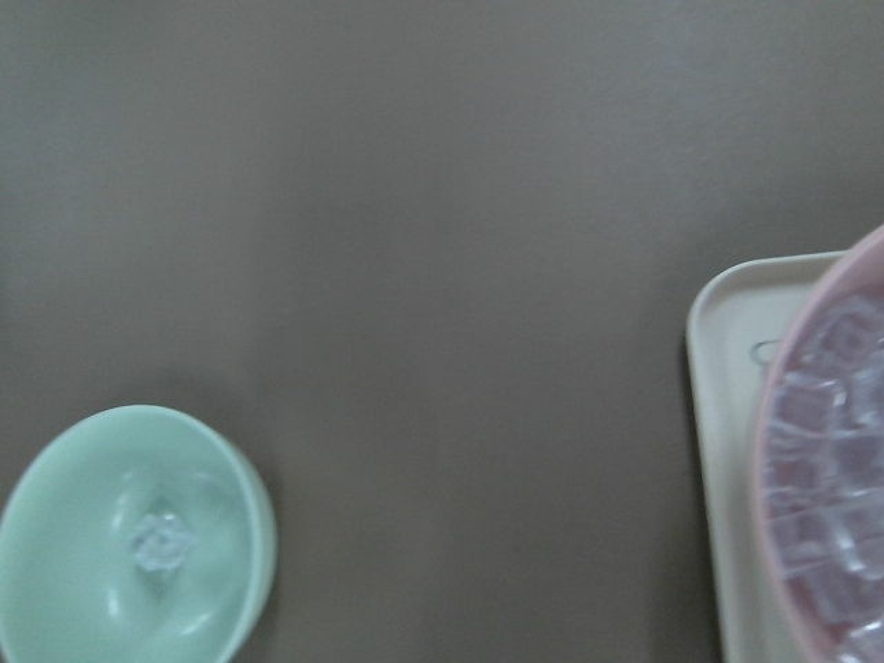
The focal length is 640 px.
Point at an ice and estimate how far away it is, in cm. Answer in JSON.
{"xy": [160, 542], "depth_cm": 32.5}
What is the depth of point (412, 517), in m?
0.31
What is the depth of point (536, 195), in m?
0.34
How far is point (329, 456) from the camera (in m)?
0.33
